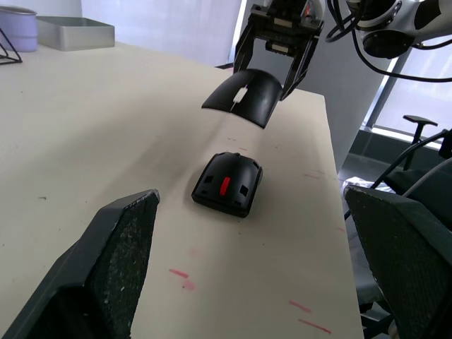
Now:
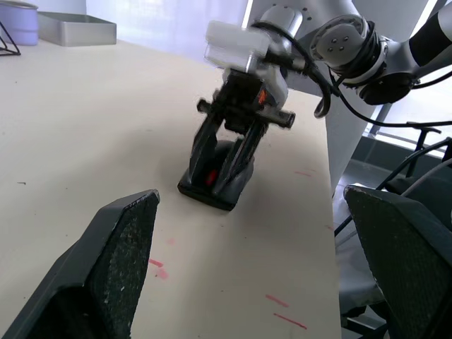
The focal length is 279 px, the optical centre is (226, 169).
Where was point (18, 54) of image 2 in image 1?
[20, 61]
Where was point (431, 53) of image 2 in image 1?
moved
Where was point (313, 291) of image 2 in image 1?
[332, 295]
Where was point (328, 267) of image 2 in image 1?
[343, 270]
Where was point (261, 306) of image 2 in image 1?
[285, 312]
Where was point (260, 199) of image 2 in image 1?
[273, 204]
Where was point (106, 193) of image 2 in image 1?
hidden
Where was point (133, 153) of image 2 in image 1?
[146, 162]
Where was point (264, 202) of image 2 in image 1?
[277, 207]
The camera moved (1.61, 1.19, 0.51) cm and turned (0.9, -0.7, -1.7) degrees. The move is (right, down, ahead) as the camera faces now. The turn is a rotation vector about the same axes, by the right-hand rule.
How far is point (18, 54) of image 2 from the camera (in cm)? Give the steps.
Same point in image 1: (20, 61)
Lens distortion: too large to triangulate
Estimated depth ≈ 50.5 cm
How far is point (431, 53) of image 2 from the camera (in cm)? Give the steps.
Same point in image 1: it moved, so can't triangulate
Estimated depth ≈ 30.0 cm
